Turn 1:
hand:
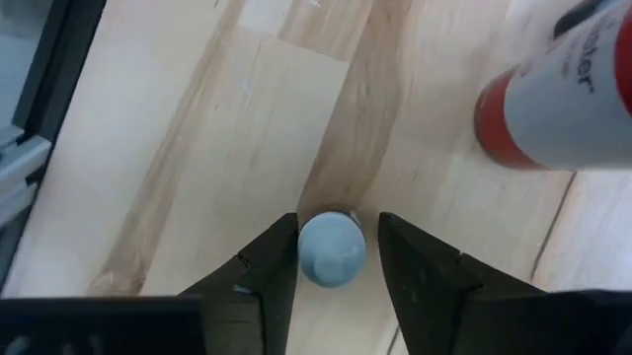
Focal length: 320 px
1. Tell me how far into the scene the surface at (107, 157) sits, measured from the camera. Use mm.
~121 millimeters
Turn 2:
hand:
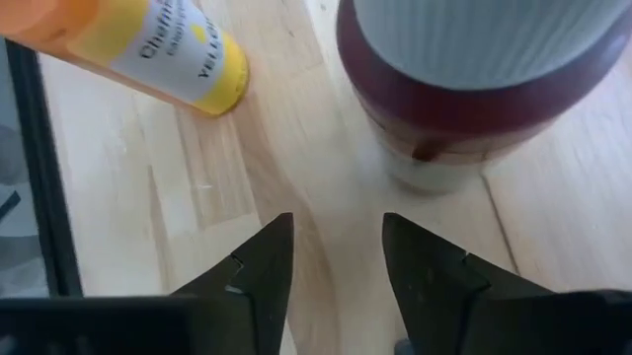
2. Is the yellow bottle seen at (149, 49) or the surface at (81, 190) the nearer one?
the yellow bottle seen at (149, 49)
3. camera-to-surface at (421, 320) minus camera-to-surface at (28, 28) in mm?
~21 millimeters
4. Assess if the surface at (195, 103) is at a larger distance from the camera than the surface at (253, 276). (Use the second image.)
yes
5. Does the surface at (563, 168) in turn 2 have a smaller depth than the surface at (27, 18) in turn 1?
yes
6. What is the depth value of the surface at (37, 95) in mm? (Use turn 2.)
~165 millimeters
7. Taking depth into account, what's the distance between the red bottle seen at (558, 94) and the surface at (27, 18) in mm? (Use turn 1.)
~180 millimeters
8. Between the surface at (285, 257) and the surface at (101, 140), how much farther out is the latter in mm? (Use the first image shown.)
~43 millimeters
